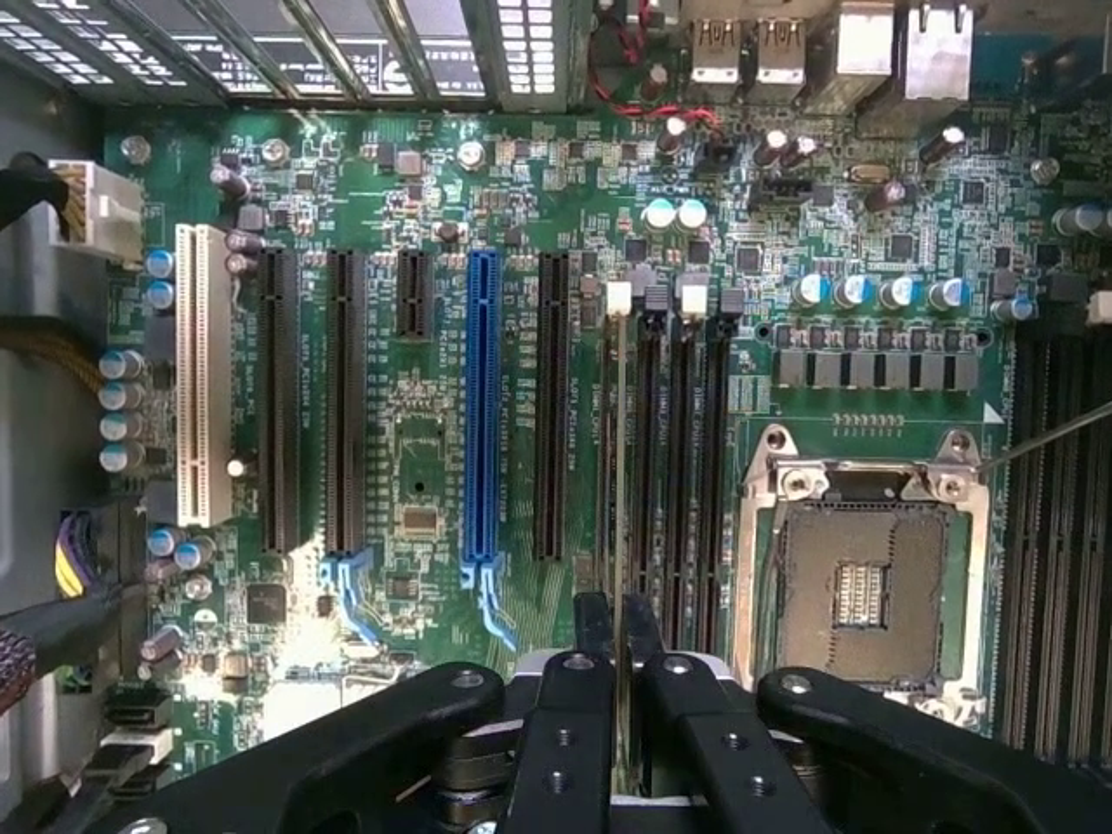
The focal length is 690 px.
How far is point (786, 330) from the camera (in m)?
0.202
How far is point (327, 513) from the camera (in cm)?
19.7
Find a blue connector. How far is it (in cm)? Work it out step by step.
Position in the image: (480, 563)
Opposite edges: (474, 252), (489, 631)
Size in the image = √((489 − 474)² + (631 − 252)²) = 379 px
True size ≈ 10.7 cm
Distance = focal length × true size / size in the image = 690 × 10.7 / 379 = 19.5 cm
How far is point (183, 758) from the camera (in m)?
0.210
